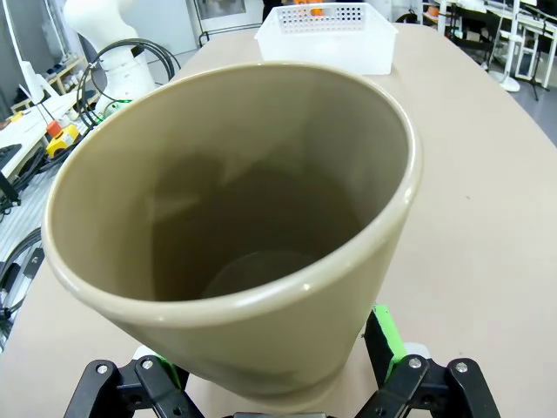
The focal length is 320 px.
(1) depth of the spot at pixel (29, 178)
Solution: 60.4cm from the camera.
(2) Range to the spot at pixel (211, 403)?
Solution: The camera is 16.5cm from the spot at pixel (211, 403).
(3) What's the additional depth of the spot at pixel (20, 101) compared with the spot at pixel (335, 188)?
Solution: 180.1cm.
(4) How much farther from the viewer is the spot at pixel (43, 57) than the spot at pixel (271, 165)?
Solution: Around 207.9cm deeper.
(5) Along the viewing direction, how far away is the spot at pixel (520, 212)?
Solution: Maybe 22.8cm.
